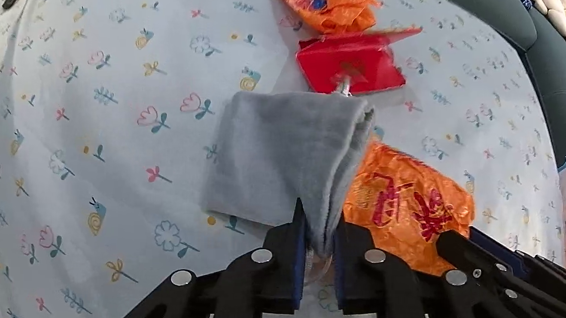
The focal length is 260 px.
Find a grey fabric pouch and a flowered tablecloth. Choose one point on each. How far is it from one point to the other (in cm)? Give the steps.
Grey fabric pouch: pixel (283, 154), depth ≈ 13.4 cm
Flowered tablecloth: pixel (102, 115), depth ≈ 13.0 cm
Offset across the image ≈ 12.5 cm
Depth offset = 13.4 - 13.0 = 0.4 cm
Total distance = √(offset across the image² + depth offset²) = √(12.5² + 0.4²) = 12.5 cm
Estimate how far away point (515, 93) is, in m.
0.282
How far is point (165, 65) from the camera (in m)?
0.159
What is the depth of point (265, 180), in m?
0.136
